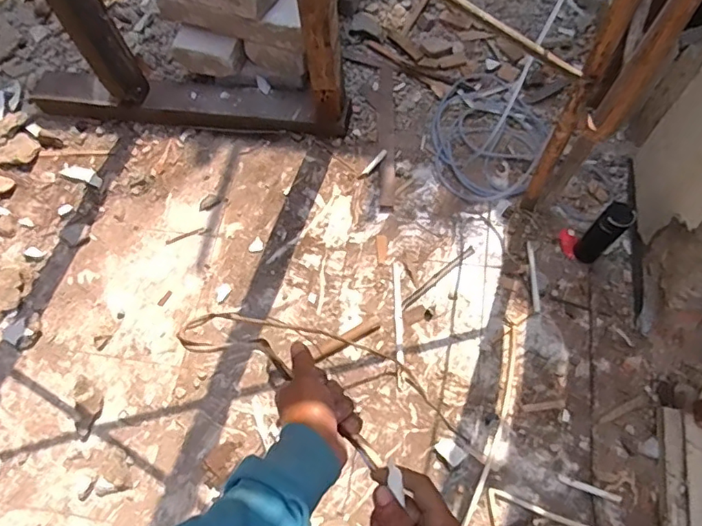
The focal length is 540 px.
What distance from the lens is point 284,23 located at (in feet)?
5.07

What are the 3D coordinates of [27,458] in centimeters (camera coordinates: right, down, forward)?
(-81.9, 49.6, 136.4)

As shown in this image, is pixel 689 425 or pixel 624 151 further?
pixel 624 151

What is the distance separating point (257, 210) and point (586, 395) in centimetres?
101.8

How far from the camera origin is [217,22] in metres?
1.58

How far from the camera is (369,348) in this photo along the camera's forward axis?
141.3cm

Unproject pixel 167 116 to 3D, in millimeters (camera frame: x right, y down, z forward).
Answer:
(-583, -467, 1712)

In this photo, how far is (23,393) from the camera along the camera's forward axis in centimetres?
143.0

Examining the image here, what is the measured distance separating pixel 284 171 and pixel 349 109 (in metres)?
0.28

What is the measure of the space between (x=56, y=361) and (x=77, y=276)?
0.812ft

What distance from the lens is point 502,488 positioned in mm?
1255

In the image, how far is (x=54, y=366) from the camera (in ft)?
4.75

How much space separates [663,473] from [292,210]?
3.753 feet

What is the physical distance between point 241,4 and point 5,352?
1.15 meters

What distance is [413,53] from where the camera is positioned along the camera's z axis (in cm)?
180.7

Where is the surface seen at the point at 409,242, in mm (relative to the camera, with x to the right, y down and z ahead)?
(166, -59, 1517)

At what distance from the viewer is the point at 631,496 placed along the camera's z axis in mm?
1224

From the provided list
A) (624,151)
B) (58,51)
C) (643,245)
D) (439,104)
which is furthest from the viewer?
(58,51)

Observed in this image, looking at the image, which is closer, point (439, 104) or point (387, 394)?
point (387, 394)

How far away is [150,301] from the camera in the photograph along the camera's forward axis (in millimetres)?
1509

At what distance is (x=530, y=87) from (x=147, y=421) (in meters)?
1.48

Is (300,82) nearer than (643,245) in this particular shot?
No

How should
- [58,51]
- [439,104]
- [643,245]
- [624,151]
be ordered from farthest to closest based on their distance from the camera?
[58,51], [439,104], [624,151], [643,245]
